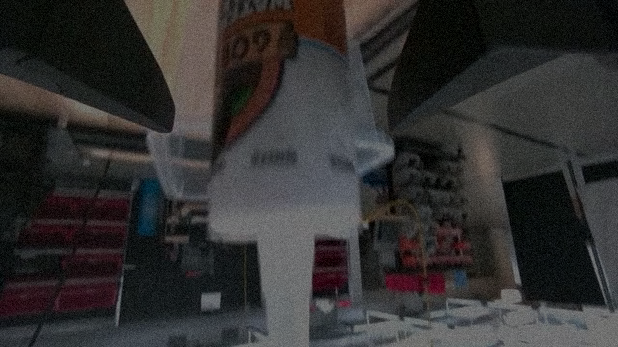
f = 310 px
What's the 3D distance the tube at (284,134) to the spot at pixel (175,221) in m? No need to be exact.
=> ~2.3 metres.
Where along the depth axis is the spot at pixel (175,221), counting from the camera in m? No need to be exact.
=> ~2.2 metres.
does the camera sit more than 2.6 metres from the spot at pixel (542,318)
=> Yes.
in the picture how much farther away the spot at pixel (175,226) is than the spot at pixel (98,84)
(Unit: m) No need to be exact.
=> ~3.8 metres.
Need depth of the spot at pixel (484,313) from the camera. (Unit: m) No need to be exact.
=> ~4.7 metres.
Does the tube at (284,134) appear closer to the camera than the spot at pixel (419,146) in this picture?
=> Yes.
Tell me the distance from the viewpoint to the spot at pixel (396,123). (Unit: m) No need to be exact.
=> ~0.1 metres.
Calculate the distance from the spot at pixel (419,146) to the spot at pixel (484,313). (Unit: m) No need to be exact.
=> ~3.3 metres.
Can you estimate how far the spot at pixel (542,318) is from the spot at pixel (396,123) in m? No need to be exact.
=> ~5.7 metres.
